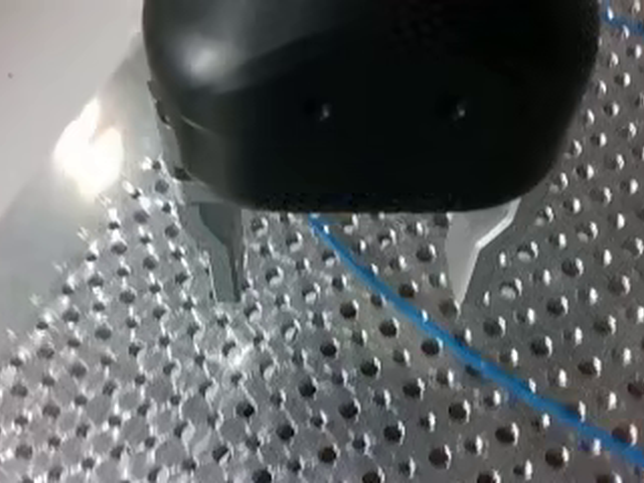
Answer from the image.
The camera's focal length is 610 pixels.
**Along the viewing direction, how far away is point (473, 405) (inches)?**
10.1 in

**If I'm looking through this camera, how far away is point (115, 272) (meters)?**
0.303 m

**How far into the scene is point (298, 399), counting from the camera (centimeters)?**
26.4 cm

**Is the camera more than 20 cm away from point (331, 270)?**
Yes

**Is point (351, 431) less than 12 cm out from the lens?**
No

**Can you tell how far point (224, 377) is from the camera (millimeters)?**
272 mm

